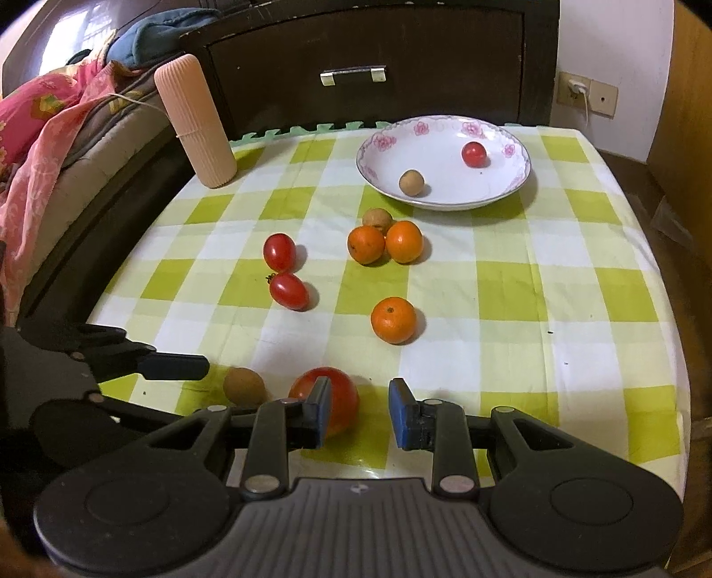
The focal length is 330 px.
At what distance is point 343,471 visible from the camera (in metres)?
0.193

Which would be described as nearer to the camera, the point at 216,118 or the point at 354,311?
the point at 354,311

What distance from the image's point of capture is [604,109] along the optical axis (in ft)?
1.845

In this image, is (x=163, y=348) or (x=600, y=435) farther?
(x=163, y=348)

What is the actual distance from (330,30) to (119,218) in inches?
15.26

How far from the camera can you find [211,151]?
0.363 m

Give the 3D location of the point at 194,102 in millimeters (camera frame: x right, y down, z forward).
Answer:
(-196, -247, 303)

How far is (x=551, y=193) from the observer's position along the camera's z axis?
300 millimetres

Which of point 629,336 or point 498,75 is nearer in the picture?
point 629,336

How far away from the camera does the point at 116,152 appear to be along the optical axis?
0.327 metres

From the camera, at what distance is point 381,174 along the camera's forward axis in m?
0.338

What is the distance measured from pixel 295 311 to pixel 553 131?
41.1 cm

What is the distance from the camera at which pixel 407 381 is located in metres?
0.223

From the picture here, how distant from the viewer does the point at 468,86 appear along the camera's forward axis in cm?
35.9

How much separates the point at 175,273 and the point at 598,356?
0.405 meters

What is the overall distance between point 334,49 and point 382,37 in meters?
0.069

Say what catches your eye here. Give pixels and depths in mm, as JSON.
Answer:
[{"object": "plate", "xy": [512, 189], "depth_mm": 262}, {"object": "large tomato", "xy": [345, 394], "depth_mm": 191}]

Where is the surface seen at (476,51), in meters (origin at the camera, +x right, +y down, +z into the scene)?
(0.153, -0.334, 0.312)
